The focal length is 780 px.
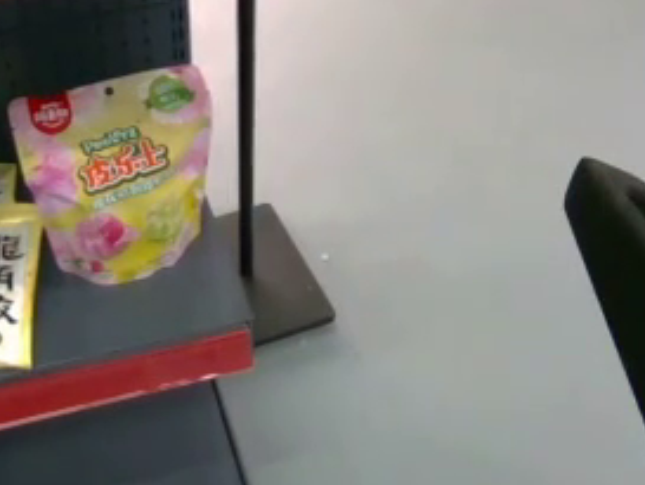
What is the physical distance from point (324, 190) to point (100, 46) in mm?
866

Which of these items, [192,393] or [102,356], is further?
[192,393]

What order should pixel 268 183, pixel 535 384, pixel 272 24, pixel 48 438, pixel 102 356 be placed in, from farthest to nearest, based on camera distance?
pixel 272 24
pixel 268 183
pixel 535 384
pixel 48 438
pixel 102 356

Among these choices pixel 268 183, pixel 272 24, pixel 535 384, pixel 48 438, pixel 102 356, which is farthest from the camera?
pixel 272 24

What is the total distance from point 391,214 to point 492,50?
63.8cm

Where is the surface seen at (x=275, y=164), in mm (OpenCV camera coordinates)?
(-99, -164, 1646)

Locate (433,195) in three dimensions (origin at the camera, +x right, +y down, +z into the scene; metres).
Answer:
(0.224, -0.098, 1.647)

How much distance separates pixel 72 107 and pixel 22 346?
0.22 meters

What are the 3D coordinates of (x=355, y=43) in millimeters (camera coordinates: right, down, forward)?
(81, -492, 1945)

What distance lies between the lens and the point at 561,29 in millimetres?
2079

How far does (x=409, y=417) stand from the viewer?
4.218 feet

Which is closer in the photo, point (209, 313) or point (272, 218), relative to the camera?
point (209, 313)

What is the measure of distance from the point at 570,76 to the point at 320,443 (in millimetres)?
1179

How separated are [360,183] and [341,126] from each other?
0.18m

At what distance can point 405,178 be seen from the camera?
1.67 m

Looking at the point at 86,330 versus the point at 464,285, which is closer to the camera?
the point at 86,330

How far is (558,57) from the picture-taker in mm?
2005

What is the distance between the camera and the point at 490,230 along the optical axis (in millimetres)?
1598

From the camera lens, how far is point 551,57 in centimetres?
200.2

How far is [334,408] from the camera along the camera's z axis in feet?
4.19

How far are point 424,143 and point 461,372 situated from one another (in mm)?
582

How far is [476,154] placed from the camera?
174.6 centimetres

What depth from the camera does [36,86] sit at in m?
0.79
